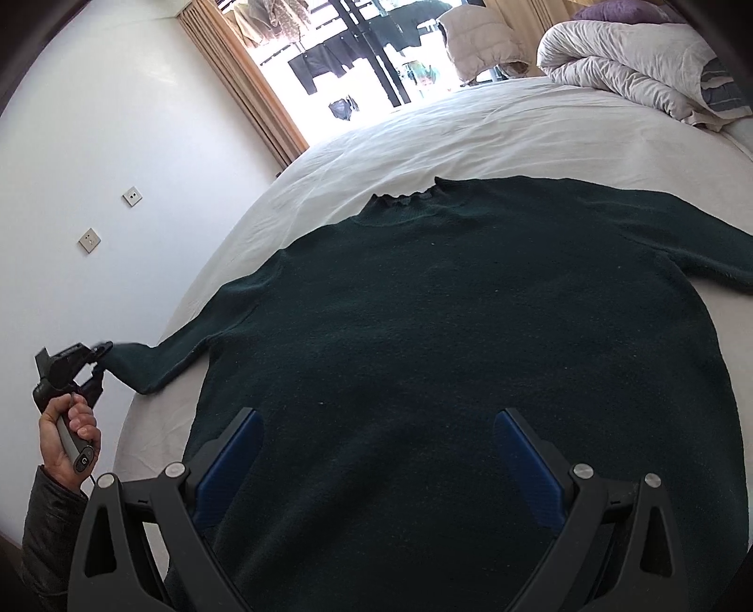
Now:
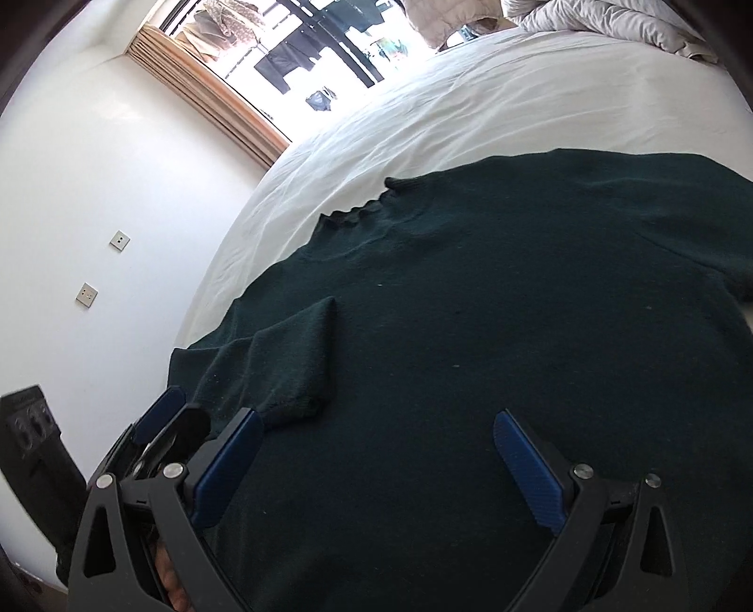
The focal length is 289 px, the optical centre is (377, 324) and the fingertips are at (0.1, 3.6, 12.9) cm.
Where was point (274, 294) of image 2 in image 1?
[326, 246]
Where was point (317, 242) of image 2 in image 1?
[370, 214]
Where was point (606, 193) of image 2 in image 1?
[598, 209]
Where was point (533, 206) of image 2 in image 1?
[547, 208]
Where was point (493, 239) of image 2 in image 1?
[520, 222]
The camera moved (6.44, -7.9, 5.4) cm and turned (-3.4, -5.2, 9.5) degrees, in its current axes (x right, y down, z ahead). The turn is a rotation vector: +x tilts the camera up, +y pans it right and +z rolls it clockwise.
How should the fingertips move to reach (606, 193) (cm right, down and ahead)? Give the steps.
Same point in image 1: (598, 209)
Lens distortion: too large to triangulate
Depth: about 12.8 cm
Right of the camera: about 15.0 cm
Down from the camera: about -8.6 cm
From the fingertips = (right, down, depth) - fingertips = (15.0, -8.6, 12.8) - (0.1, 3.6, 12.9) = (14.9, -12.2, -0.1) cm
Between the fingers? no
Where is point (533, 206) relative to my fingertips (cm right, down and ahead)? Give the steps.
Same point in image 1: (547, 208)
Lens distortion: too large to triangulate
Depth: about 16.0 cm
Right of the camera: about 10.4 cm
Down from the camera: about -7.9 cm
From the fingertips = (right, down, depth) - fingertips = (10.4, -7.9, 16.0) - (0.1, 3.6, 12.9) = (10.3, -11.5, 3.1) cm
Between the fingers? no
